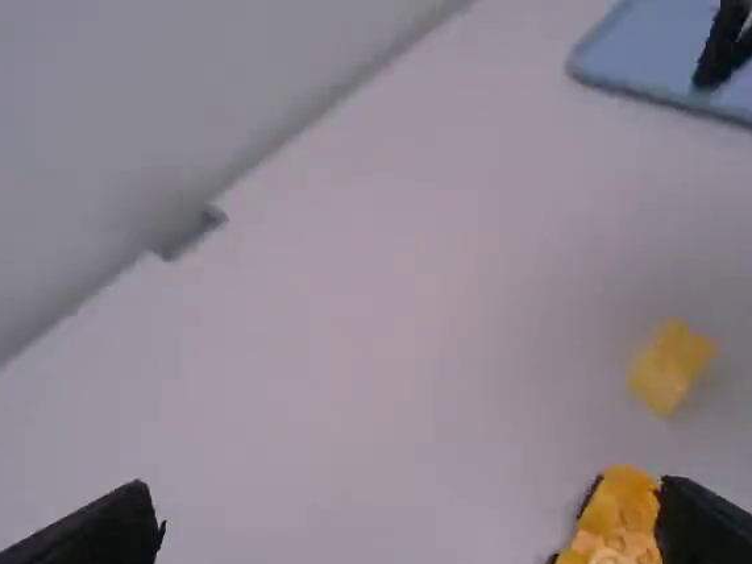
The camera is 296mm above the table.
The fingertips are 199mm off the table.
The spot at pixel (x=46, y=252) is 39mm above the table.
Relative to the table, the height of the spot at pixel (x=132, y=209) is 26mm.
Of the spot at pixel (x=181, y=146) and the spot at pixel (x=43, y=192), the spot at pixel (x=43, y=192) is higher.
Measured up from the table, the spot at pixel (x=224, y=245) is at 0mm.
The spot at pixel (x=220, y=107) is 54mm above the table.
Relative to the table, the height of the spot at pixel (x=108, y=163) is 68mm.
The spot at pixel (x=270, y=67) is 58mm above the table.
